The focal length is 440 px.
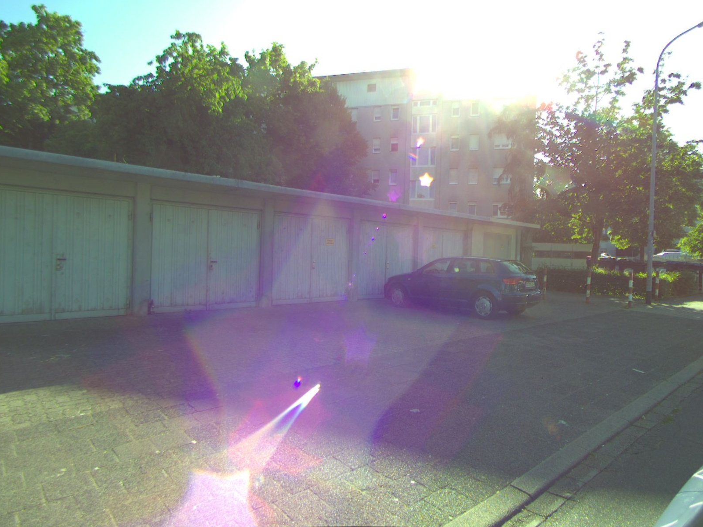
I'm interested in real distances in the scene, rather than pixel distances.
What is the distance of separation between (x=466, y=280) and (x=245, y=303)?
17.3 feet

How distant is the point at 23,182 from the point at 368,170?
1244 inches

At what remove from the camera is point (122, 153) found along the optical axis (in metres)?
17.4

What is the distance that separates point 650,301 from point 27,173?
55.5 feet

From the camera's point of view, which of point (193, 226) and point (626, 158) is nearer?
point (193, 226)

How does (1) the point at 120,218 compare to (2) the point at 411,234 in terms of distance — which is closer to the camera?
(1) the point at 120,218

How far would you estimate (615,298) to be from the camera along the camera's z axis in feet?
48.8

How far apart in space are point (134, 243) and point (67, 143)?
10791 millimetres

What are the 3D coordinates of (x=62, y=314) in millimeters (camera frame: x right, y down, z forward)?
(-5233, 893, 7987)

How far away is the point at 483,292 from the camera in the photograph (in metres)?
10.0

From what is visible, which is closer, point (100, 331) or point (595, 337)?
point (100, 331)

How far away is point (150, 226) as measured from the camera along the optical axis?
8955mm

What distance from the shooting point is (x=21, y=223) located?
7.58 m

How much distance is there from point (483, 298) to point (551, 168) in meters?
12.0

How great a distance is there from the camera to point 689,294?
58.5 ft

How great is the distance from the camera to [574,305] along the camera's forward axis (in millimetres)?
13073

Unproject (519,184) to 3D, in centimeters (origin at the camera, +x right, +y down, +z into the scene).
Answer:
(1119, -508, 2886)

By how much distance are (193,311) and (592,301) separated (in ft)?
39.3

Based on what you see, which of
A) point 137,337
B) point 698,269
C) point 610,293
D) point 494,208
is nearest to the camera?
point 137,337

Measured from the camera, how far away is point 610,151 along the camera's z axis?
1811 centimetres

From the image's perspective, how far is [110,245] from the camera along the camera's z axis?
8490mm

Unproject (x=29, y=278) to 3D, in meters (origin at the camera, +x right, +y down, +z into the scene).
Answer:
(-5.61, 0.25, 7.69)

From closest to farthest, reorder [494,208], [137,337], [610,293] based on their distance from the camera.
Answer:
[137,337] < [610,293] < [494,208]
